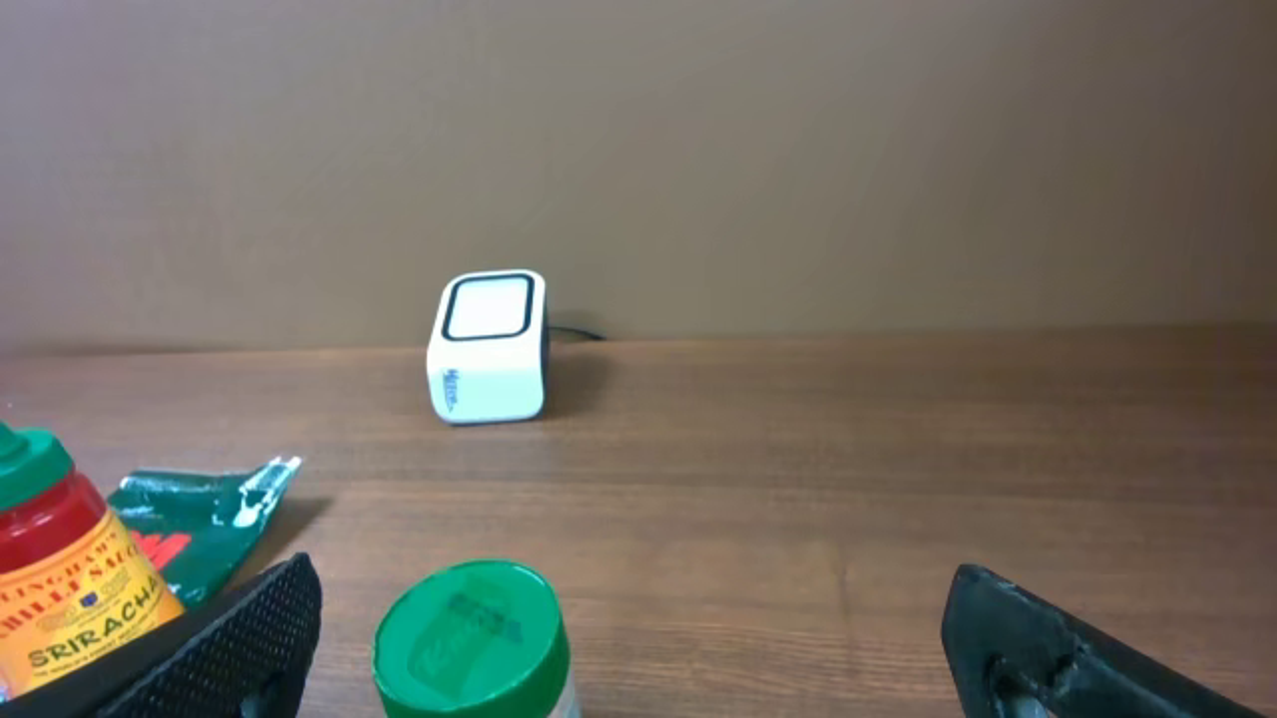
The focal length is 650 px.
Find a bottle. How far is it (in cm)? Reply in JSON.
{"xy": [471, 657], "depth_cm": 21.1}
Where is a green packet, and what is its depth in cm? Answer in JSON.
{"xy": [192, 515], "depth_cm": 39.9}
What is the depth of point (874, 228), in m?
0.58
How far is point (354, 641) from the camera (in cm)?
32.6
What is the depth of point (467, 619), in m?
0.23
